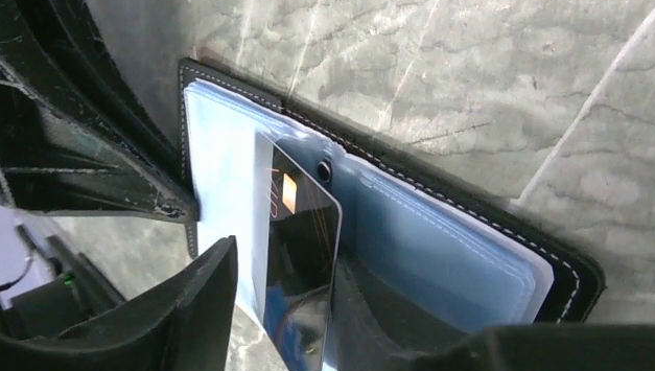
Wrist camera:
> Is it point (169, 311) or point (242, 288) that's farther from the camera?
point (242, 288)
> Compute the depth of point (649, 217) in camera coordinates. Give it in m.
0.091 meters
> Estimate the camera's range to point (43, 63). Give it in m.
0.165 meters
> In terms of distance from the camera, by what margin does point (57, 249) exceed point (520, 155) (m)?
0.363 meters
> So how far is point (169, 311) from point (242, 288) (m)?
0.116 meters
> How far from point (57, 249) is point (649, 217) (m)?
0.519 meters
